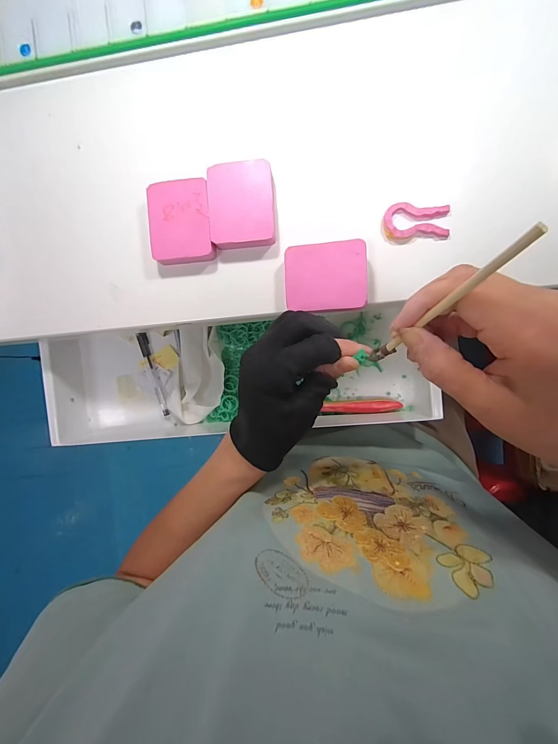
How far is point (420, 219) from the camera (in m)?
0.29
